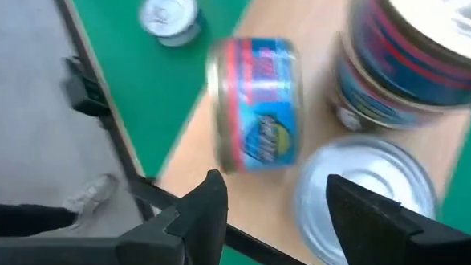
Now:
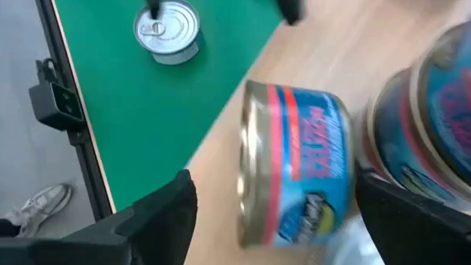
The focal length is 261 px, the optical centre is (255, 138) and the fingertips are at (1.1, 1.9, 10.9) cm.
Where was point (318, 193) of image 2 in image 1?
[269, 114]
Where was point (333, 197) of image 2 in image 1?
[283, 116]
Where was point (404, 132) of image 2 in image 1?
[345, 64]
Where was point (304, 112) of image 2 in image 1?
[255, 52]
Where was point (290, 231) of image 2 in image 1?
[254, 149]
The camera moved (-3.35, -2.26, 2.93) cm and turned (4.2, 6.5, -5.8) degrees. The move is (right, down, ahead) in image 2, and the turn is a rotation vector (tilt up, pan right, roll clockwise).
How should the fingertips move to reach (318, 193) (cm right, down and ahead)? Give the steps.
In image 1: (269, 114)
Lens distortion: small
With the camera's turn undone = (269, 114) rotated by (-4.2, -6.5, 5.8) degrees = (241, 133)
Disparity in x = 241 - 318 = -77 px
Pixels from centre = 241 - 255 = -14 px
Depth = (focal length * move right - pixels from centre * move ahead) / disparity = (261 * (-3.35) - (-14) * 2.93) / (-77) = (-874.35 - (-41.02)) / (-77) = -833.33 / (-77) = 10.8 cm
Right of the camera = (x - centre x) * depth / focal length = (318 - 255) * 10.8 / 261 = 2.6 cm
Down from the camera = (y - centre y) * depth / focal length = (193 - 138) * 10.8 / 261 = 2.3 cm
From the fingertips = (right, down, depth) - fingertips = (2.6, 2.3, 10.8) - (1.1, 1.9, 10.9) = (1.5, 0.4, -0.1) cm
Between the fingers? yes
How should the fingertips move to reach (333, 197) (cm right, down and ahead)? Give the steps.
In image 1: (283, 116)
Lens distortion: small
With the camera's turn undone = (283, 116) rotated by (-4.2, -6.5, 5.8) degrees = (254, 137)
Disparity in x = 254 - 333 = -79 px
Pixels from centre = 254 - 255 = -1 px
Depth = (focal length * move right - pixels from centre * move ahead) / disparity = (261 * (-3.35) - (-1) * 2.93) / (-79) = (-874.35 - (-2.93)) / (-79) = -871.42 / (-79) = 11.0 cm
Right of the camera = (x - centre x) * depth / focal length = (333 - 255) * 11.0 / 261 = 3.3 cm
Down from the camera = (y - centre y) * depth / focal length = (197 - 138) * 11.0 / 261 = 2.5 cm
From the fingertips = (right, down, depth) - fingertips = (3.3, 2.5, 11.0) - (1.1, 1.9, 10.9) = (2.2, 0.6, 0.1) cm
Between the fingers? maybe
